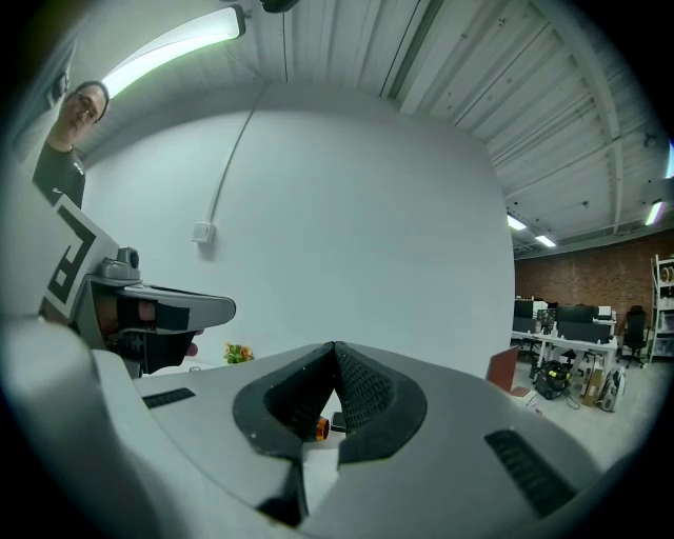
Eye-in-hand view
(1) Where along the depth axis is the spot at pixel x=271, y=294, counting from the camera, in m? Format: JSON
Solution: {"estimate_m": 0.599}
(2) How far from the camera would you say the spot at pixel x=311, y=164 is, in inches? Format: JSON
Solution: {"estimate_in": 26.6}
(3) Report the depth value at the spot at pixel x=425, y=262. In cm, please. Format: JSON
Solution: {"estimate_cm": 69.9}
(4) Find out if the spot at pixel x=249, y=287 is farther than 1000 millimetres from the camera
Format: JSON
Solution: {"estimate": false}
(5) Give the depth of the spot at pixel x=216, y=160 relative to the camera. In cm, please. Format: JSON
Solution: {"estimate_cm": 62.2}
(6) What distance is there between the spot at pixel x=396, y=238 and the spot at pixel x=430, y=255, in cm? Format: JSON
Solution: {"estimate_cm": 19.7}
